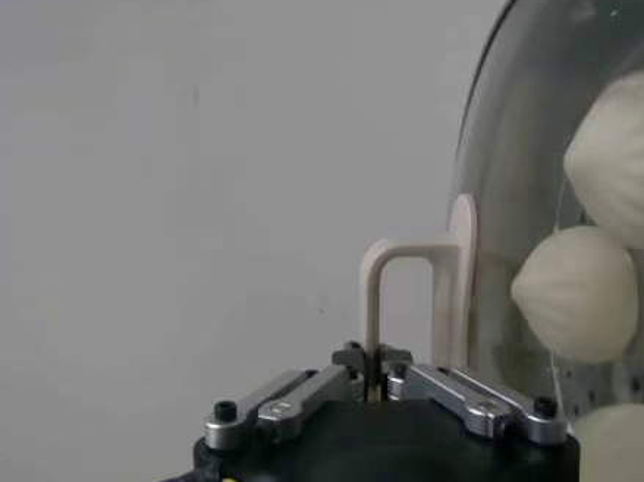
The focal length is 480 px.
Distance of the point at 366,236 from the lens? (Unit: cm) 50.8
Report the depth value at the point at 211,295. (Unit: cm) 51.7
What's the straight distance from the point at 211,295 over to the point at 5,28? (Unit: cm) 35.1
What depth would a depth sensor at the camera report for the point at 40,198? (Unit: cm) 52.0
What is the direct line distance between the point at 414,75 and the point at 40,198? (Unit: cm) 41.5
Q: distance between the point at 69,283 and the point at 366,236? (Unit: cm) 31.9
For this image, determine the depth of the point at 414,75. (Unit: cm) 49.9
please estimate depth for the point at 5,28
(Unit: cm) 51.3
